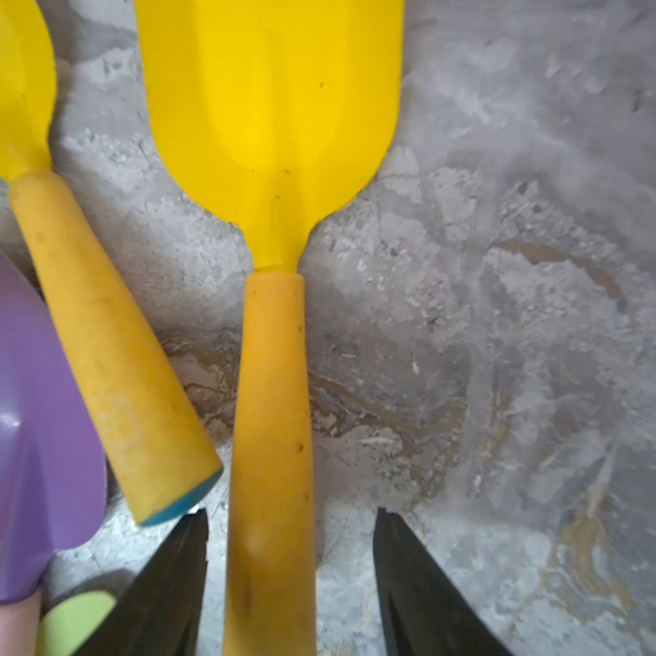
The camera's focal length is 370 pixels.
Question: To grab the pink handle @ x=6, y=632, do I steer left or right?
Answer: Left.

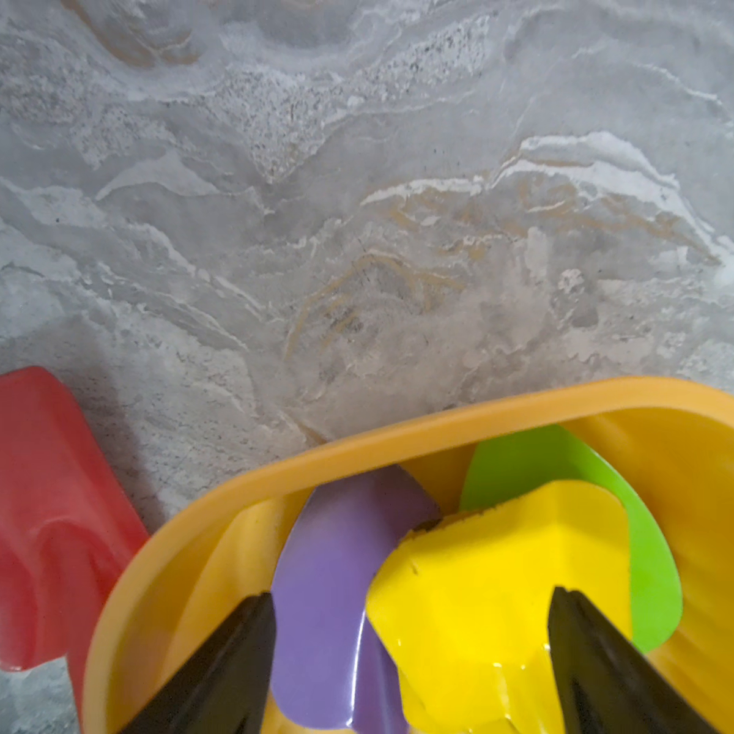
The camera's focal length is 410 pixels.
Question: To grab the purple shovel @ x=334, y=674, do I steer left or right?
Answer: Left.

